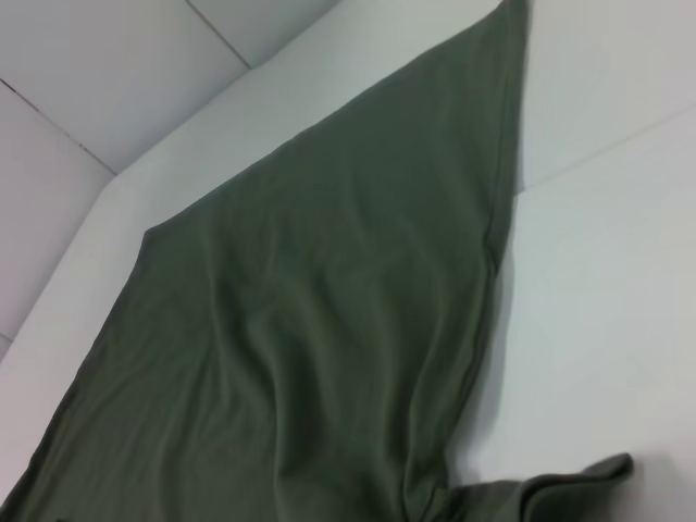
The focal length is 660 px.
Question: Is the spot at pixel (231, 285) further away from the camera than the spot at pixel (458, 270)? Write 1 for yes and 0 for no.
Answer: 1

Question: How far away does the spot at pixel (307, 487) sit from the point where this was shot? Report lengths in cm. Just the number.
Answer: 34.5

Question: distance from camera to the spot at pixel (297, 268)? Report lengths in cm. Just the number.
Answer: 51.5

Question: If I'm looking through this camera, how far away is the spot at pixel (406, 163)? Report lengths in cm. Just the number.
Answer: 50.2

